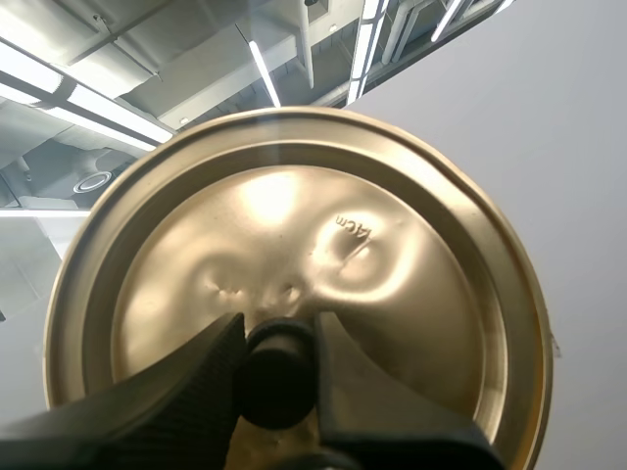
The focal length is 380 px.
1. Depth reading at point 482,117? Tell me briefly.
The camera is separated from point 482,117 by 0.44 m.
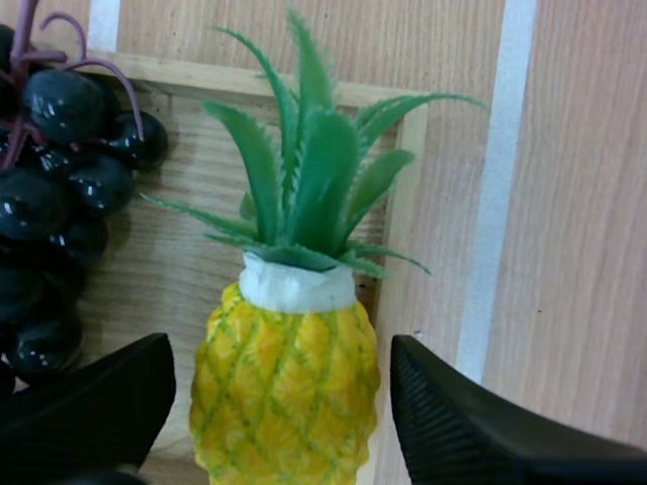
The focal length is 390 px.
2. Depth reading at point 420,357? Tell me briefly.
The camera is separated from point 420,357 by 0.10 m.
